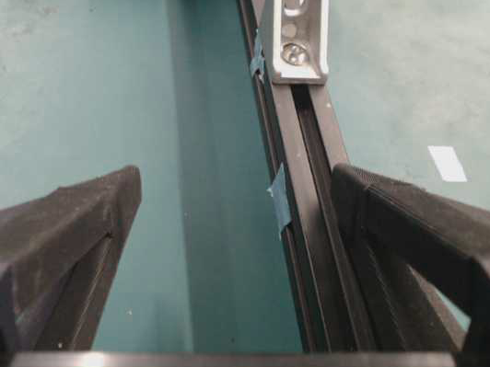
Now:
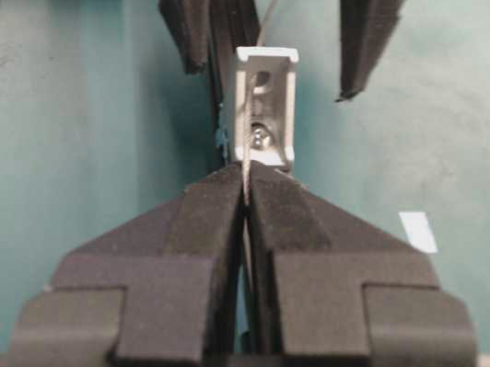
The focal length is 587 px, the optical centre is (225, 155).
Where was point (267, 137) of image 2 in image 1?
[302, 54]
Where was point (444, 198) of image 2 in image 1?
[471, 135]
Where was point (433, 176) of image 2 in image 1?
[459, 116]
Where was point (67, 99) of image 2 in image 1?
[107, 44]
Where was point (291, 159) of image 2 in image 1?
[326, 73]
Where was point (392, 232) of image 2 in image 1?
[423, 164]
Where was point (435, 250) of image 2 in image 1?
[464, 179]
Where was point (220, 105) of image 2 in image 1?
[256, 31]
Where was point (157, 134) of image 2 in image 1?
[193, 75]
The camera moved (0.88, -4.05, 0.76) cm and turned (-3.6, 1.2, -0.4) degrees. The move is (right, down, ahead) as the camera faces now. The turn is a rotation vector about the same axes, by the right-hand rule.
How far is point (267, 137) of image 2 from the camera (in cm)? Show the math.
Same point in image 1: (302, 54)
Lens distortion: small
With the camera's turn undone = (302, 54) rotated by (3.6, -1.2, 0.4) degrees = (291, 16)
Disparity in y = 16 − 137 = -121 px
Pixels from centre = 16 − 155 = -139 px
Depth = (focal length × move down − pixels from centre × move ahead) ÷ disparity = (587 × (-4.05) − (-139) × 0.76) ÷ (-121) = (-2377.35 − (-105.64)) ÷ (-121) = -2271.71 ÷ (-121) = 18.8 cm
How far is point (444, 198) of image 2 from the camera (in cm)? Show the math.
Same point in image 1: (471, 135)
Lens distortion: small
With the camera's turn undone = (471, 135) rotated by (3.6, -1.2, 0.4) degrees = (458, 100)
Disparity in y = 100 − 198 = -98 px
Pixels from centre = 100 − 155 = -55 px
Depth = (focal length × move down − pixels from centre × move ahead) ÷ disparity = (587 × (-4.05) − (-55) × 0.76) ÷ (-98) = (-2377.35 − (-41.8)) ÷ (-98) = -2335.55 ÷ (-98) = 23.8 cm
